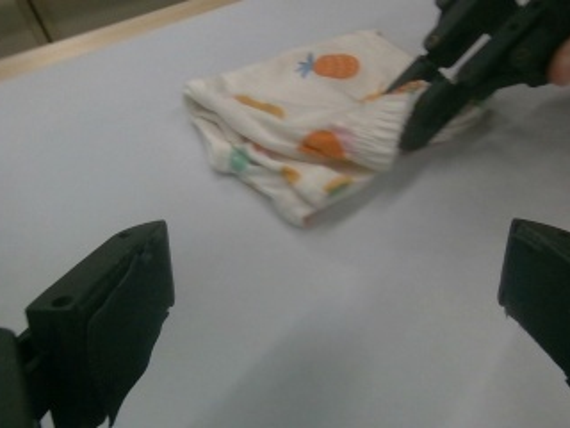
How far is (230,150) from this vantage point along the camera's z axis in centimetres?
21.1

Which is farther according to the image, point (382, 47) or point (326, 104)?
point (382, 47)

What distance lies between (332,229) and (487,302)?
0.07 meters

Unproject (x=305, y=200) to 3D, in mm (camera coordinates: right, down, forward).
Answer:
(10, -6, 180)

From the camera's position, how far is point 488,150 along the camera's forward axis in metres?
0.21

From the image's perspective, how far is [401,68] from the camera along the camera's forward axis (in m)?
0.26

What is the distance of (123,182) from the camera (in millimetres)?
215

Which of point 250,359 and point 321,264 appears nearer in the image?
point 250,359

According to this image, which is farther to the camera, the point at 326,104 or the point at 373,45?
the point at 373,45

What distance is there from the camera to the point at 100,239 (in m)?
0.19

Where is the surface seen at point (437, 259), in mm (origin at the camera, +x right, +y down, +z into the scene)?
(66, 20, 166)

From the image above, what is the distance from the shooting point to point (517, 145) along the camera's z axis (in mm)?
212

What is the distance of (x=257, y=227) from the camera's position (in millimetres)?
186

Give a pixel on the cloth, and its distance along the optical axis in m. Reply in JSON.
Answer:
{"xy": [310, 134], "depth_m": 0.187}

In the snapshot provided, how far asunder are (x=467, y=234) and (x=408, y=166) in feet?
0.17

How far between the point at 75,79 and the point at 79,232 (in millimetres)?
164

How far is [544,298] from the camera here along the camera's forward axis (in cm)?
7.8

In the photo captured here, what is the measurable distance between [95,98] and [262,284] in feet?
0.66
